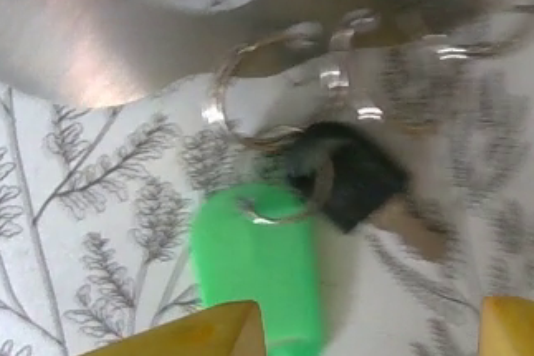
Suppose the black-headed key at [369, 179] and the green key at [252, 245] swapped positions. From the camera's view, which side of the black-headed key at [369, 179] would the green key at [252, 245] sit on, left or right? right
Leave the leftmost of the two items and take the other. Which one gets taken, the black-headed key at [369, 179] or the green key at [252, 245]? the black-headed key
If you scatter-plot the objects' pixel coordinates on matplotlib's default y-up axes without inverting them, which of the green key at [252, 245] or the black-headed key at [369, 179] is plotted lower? the black-headed key
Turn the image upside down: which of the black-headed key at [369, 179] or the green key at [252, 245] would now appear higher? the green key
